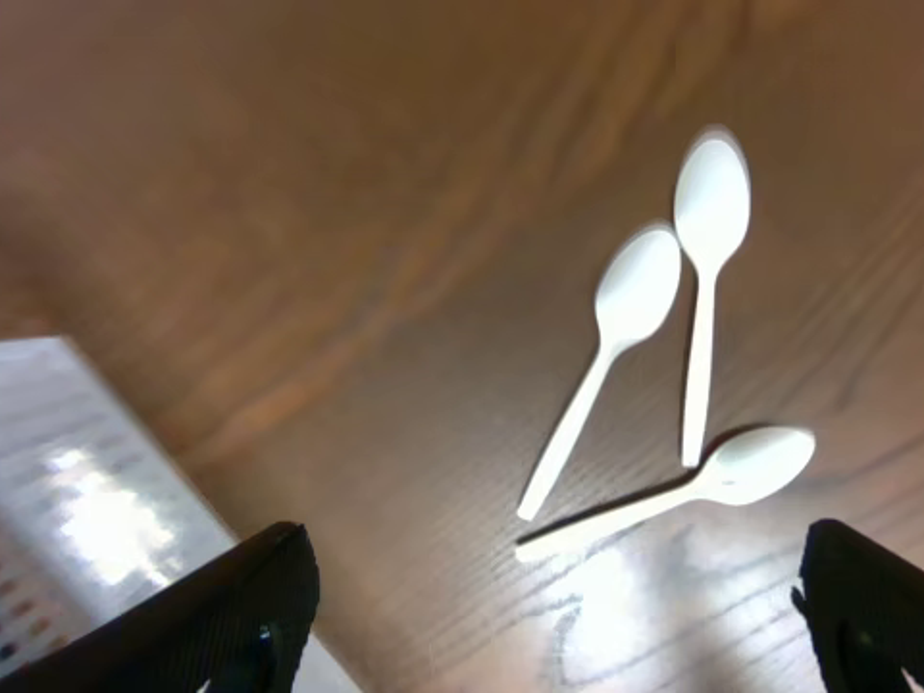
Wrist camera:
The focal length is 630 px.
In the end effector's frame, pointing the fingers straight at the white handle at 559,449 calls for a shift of 5 millimetres right and 116 millimetres down.
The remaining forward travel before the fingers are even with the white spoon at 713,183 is 239 millimetres.
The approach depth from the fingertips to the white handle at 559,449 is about 205 millimetres.
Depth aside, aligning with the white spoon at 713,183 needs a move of 80 millimetres right and 16 millimetres up.
